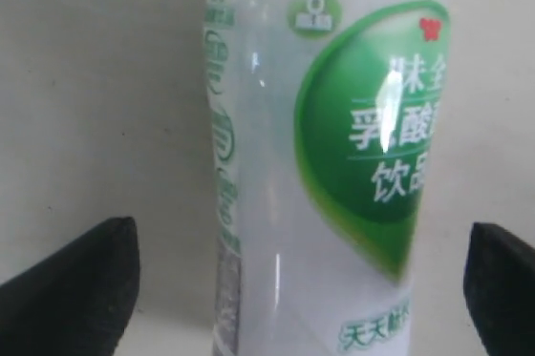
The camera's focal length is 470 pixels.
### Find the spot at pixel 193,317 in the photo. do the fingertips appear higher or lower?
higher

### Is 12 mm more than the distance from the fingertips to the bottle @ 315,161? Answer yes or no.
no

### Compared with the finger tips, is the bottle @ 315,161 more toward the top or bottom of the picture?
top

